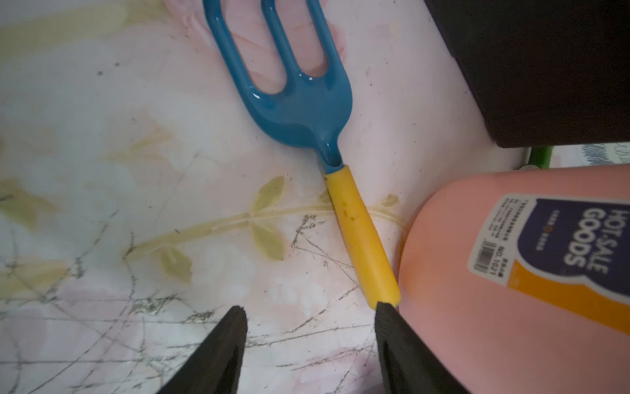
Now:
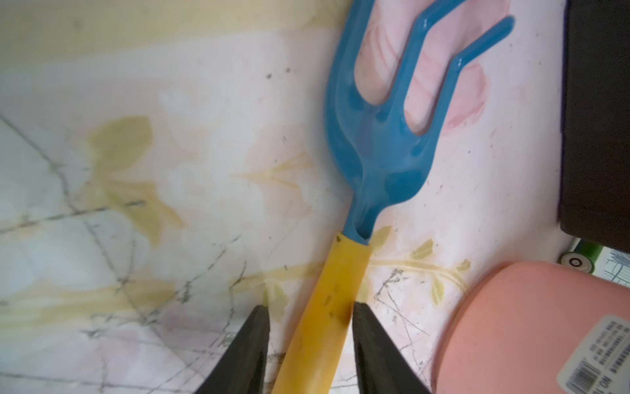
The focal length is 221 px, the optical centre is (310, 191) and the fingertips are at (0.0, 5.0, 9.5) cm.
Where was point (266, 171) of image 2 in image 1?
[126, 150]
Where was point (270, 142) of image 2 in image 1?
[120, 125]
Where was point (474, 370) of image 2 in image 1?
[416, 289]
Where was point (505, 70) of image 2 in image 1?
[354, 15]
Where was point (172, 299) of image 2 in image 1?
[66, 276]
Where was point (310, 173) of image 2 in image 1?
[172, 144]
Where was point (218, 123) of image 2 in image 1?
[62, 119]
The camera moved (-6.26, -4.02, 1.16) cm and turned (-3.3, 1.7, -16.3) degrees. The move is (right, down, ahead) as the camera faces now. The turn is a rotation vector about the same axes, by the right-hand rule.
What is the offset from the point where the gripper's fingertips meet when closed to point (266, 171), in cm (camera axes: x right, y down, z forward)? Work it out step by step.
Same point in image 1: (126, 150)
Lens distortion: small
With the camera's turn undone = (126, 150) rotated by (3.3, -1.7, 16.3) degrees = (133, 82)
Parallax in x = 133 - 266 = -133 px
Pixels from centre = 133 - 310 = -177 px
Depth = (focal length * move right - pixels from centre * move ahead) / parallax = (221 * (-6.26) - (-177) * 1.16) / (-133) = (-1383.46 - (-205.32)) / (-133) = -1178.14 / (-133) = 8.9 cm
Right of the camera = (x - centre x) * depth / focal length = (266 - 310) * 8.9 / 221 = -1.8 cm
Down from the camera = (y - centre y) * depth / focal length = (171 - 191) * 8.9 / 221 = -0.8 cm
From the fingertips = (right, down, depth) - fingertips = (-1.8, -0.8, 8.9) - (0.0, 5.0, 9.5) = (-1.8, -5.8, -0.6) cm
Between the fingers? no
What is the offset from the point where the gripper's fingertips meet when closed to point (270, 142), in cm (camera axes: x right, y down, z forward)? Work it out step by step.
Same point in image 1: (120, 125)
Lens distortion: small
With the camera's turn undone = (120, 125) rotated by (3.3, -1.7, 16.3) degrees = (133, 54)
Parallax in x = 133 - 270 = -137 px
Pixels from centre = 133 - 310 = -177 px
Depth = (focal length * move right - pixels from centre * move ahead) / parallax = (221 * (-6.26) - (-177) * 1.16) / (-137) = (-1383.46 - (-205.32)) / (-137) = -1178.14 / (-137) = 8.6 cm
Right of the camera = (x - centre x) * depth / focal length = (270 - 310) * 8.6 / 221 = -1.6 cm
Down from the camera = (y - centre y) * depth / focal length = (142 - 191) * 8.6 / 221 = -1.9 cm
From the fingertips = (right, down, depth) - fingertips = (-1.6, -1.9, 8.6) - (0.0, 5.0, 9.5) = (-1.6, -6.9, -0.9) cm
Between the fingers? no
